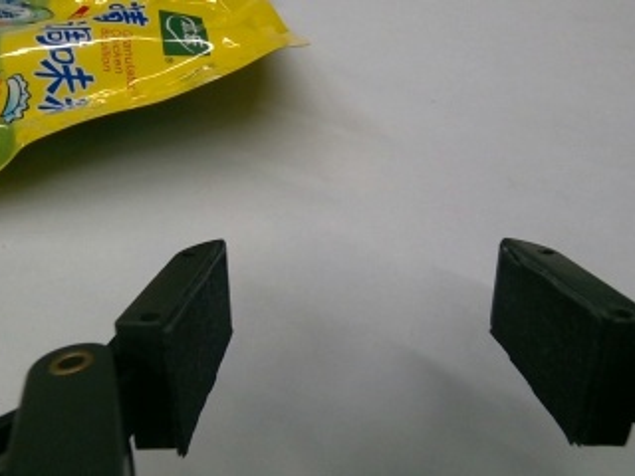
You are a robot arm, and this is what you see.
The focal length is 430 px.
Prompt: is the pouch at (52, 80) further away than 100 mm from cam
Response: Yes

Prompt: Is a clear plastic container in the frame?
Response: No

